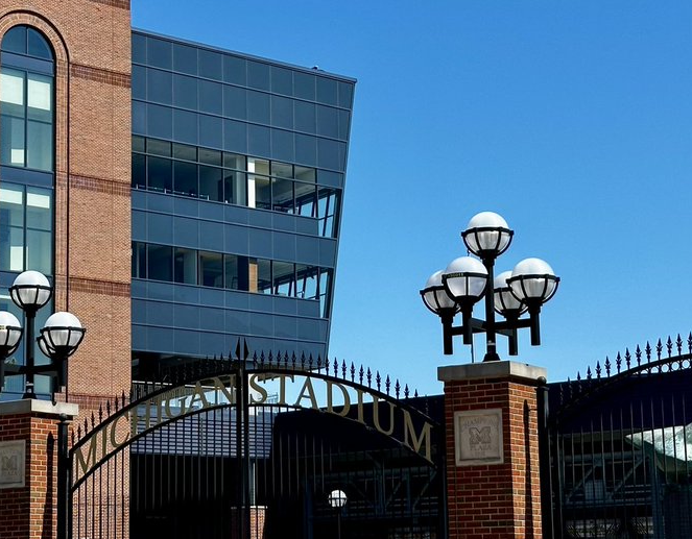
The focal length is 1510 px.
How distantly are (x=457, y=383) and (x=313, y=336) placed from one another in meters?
37.4

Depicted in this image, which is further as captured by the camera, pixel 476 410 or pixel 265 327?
pixel 265 327

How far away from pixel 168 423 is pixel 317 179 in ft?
118

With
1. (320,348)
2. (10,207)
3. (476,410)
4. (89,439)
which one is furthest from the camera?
(320,348)

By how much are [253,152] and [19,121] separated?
9294 mm

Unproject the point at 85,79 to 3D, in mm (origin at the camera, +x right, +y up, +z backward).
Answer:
(-8006, 5829, -46427)

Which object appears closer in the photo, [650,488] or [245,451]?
[245,451]

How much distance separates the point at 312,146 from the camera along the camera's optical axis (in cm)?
5323

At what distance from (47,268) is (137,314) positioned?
3836 mm

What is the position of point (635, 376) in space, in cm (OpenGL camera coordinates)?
(289, -108, -1511)

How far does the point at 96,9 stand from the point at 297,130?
9.00 metres

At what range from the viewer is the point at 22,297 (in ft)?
60.4

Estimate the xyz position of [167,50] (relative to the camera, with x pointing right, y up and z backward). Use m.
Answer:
(-5.80, 7.12, -49.16)

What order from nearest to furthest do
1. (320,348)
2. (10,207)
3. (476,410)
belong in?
1. (476,410)
2. (10,207)
3. (320,348)

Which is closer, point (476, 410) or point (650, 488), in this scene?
point (476, 410)

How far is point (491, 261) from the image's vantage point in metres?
15.3

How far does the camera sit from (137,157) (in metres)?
48.2

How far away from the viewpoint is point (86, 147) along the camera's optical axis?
46.0 meters

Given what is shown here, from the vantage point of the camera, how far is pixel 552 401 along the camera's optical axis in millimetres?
16424

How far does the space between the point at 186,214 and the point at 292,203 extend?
4954 mm

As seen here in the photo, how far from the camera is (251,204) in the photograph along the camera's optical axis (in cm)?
5133

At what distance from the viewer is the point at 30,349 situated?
755 inches

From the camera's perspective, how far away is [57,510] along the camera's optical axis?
18.2 m
